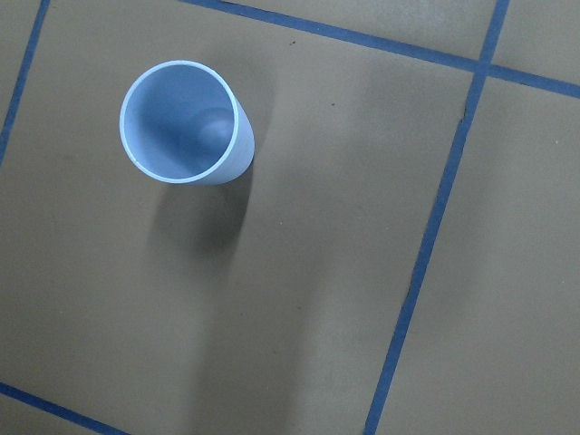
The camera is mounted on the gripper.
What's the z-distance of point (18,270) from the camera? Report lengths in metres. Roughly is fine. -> 0.39 m
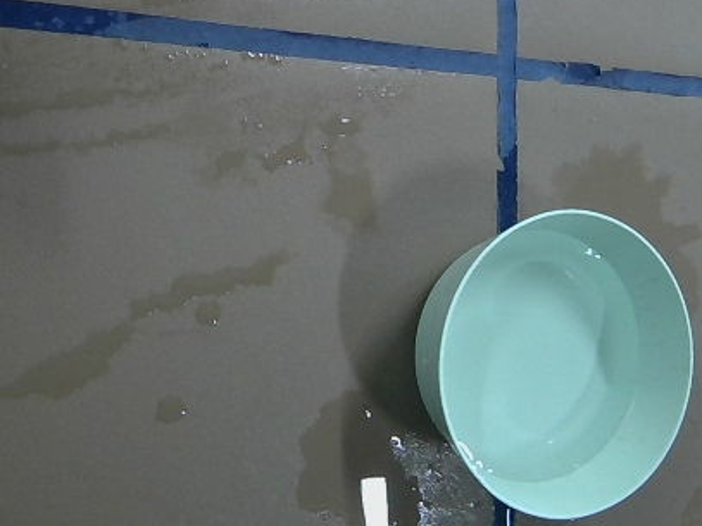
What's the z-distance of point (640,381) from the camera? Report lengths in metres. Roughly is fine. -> 0.35 m
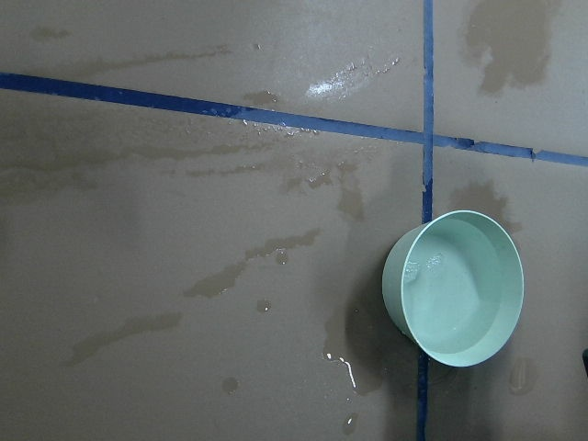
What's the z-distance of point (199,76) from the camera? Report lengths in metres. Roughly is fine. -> 0.30 m
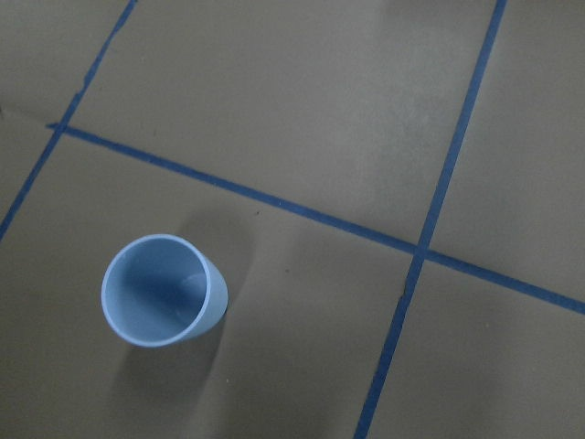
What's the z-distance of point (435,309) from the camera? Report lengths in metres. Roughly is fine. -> 0.38 m
